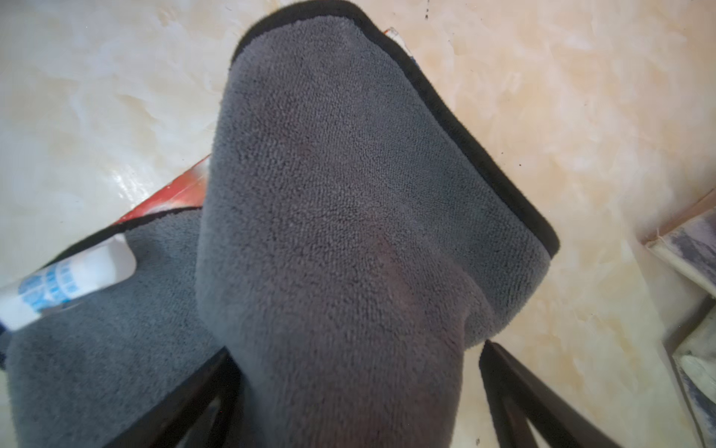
1. Depth difference? point (582, 58) vs. point (256, 97). Roughly is fine. Don't use digits.
Ten centimetres
2. Okay, point (128, 70) versus point (551, 67): which one's closer to the camera?
Point (128, 70)
3. Please determine whether point (374, 174) is closer to the camera than point (272, 176).
No
4. how far apart point (128, 70) and point (551, 67)
Roughly is fine. Don't use digits.
Twenty-seven centimetres
5. distance from camera to point (68, 135)? Roughly is fine. Don't use digits.
Thirteen centimetres
6. What is the true 3D distance from point (68, 135) to point (256, 97)? Roughly is fine. Don't use digits.
Twelve centimetres
7. What distance separates point (374, 174) from point (582, 58)? Roughly is fine. Don't use digits.
Twenty-one centimetres
